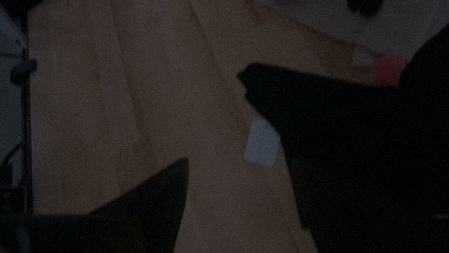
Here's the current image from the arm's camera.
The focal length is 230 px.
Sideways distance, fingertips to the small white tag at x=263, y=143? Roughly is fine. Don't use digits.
right thirty-six millimetres
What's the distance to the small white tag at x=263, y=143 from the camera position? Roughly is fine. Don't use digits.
two hundred sixty-three millimetres
